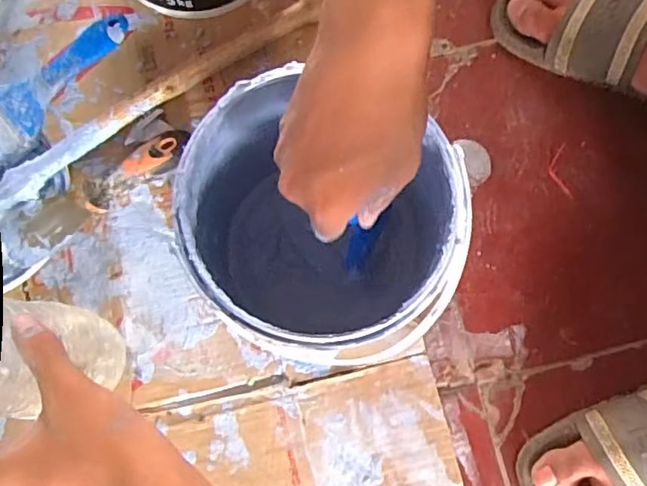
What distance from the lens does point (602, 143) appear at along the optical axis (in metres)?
0.554

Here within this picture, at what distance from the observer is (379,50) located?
0.814ft

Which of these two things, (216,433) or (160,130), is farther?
(160,130)

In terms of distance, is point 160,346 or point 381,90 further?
point 160,346

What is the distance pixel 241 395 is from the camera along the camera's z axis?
1.675 ft

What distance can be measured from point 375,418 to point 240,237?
20.9cm

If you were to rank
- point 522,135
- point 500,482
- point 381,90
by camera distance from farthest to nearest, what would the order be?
point 522,135 > point 500,482 > point 381,90

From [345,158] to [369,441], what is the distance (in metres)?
0.318

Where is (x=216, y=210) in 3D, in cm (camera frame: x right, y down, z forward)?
(-10.2, -3.1, 53.8)

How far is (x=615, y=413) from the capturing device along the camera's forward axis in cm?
47.7

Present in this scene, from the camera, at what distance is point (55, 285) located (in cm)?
53.2

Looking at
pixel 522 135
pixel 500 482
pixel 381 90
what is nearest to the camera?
pixel 381 90

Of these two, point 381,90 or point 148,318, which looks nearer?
point 381,90

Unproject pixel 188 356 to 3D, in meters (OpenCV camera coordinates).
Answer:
(-0.124, 0.104, 0.518)

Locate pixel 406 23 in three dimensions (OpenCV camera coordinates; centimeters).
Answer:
(3.6, -9.4, 24.3)

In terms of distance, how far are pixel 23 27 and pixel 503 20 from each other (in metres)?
0.489

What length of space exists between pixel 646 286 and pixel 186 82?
1.562 ft

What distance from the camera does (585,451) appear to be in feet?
1.526

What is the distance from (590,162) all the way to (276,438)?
15.59 inches

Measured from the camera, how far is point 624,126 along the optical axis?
21.97 inches

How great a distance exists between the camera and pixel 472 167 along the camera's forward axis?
0.551 meters

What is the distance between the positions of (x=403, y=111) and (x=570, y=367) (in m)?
0.363

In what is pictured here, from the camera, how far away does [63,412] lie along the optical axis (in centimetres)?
29.6
